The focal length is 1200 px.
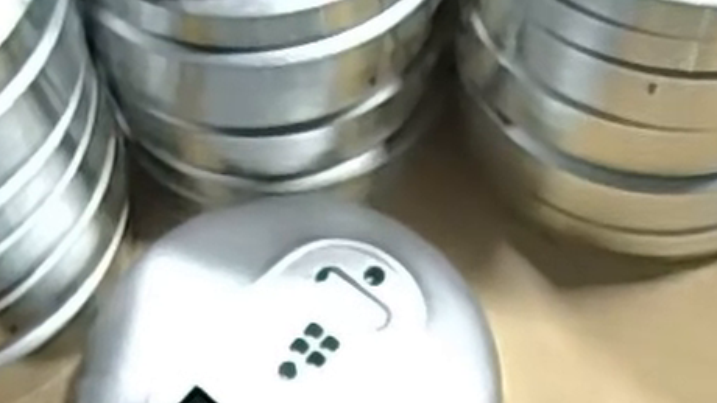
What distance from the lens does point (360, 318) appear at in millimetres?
404

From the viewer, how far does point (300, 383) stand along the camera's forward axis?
0.392 metres

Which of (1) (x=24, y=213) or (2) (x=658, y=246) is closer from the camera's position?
(1) (x=24, y=213)

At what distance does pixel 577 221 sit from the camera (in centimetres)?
44.9

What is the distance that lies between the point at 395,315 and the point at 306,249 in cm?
3.9

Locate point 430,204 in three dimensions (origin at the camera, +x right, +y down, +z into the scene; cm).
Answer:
(2.7, 0.1, 46.0)

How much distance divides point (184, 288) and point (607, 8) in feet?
0.547

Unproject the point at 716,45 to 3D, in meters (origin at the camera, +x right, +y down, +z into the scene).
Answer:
(0.110, -0.049, 0.375)

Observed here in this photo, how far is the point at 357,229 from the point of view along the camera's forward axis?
1.400ft

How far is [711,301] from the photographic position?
1.460ft

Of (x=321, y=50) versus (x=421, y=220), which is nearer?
(x=321, y=50)

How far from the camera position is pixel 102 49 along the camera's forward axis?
408 millimetres

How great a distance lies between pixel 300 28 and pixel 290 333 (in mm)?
102

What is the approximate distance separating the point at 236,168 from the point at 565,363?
13.8 cm

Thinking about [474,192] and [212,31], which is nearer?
[212,31]

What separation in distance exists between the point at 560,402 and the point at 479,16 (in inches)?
5.42

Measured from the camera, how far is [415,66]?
434mm

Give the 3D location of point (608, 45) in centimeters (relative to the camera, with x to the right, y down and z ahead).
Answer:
(7.9, -5.0, 38.3)

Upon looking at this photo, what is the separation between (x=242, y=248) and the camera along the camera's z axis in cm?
42.1

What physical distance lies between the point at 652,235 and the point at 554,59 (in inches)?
3.44

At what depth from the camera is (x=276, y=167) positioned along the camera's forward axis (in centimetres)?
44.7
